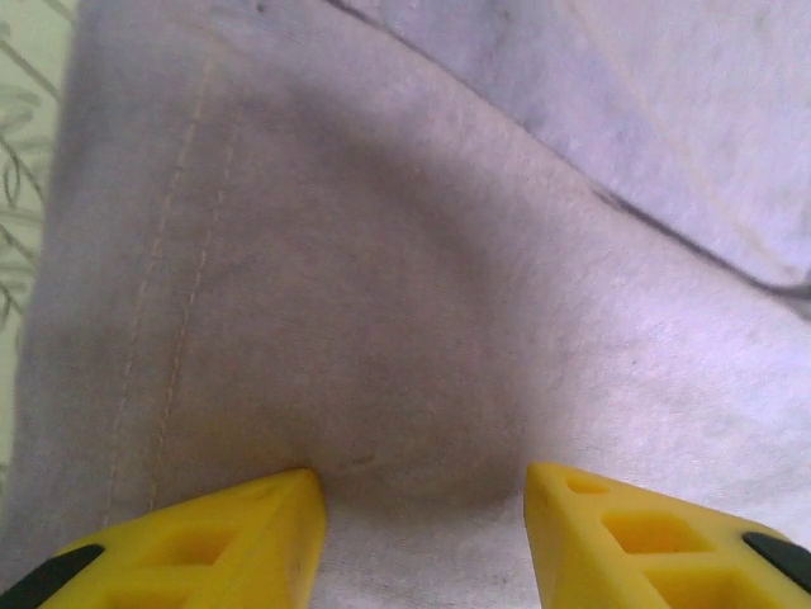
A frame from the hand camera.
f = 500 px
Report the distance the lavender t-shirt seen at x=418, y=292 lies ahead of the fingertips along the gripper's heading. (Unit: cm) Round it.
2 cm

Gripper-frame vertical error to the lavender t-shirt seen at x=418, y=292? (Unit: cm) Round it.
up 3 cm

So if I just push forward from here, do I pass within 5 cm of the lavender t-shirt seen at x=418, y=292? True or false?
true

